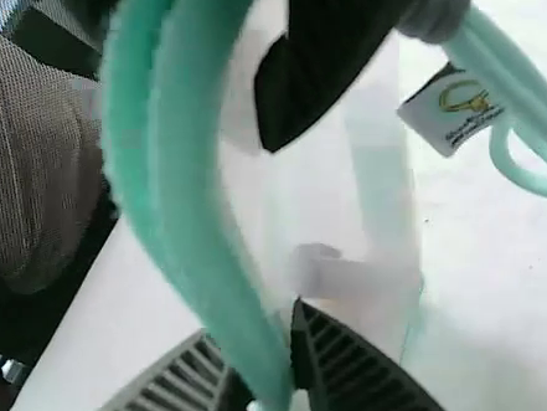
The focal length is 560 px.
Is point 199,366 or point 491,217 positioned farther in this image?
point 491,217

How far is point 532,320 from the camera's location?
0.236 meters

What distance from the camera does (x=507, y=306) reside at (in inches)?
9.66

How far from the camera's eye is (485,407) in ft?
0.765

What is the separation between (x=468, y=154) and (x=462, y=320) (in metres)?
0.087

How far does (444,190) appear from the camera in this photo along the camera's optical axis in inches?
11.37

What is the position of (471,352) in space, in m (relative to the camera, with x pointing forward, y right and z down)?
(0.246, 0.087, 0.064)

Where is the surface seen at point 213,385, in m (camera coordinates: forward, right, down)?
(0.103, -0.011, 0.033)

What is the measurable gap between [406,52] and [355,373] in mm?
284

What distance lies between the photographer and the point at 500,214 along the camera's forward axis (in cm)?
26.5

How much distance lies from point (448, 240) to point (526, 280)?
4.3 centimetres

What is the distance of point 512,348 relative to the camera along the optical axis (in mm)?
236

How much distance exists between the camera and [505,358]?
23.6 centimetres

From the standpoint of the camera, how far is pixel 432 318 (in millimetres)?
265

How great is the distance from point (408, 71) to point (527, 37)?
0.070 m

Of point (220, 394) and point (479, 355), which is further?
point (479, 355)

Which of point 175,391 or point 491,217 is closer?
point 175,391

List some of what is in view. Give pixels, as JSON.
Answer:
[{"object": "small tag", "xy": [448, 116]}]
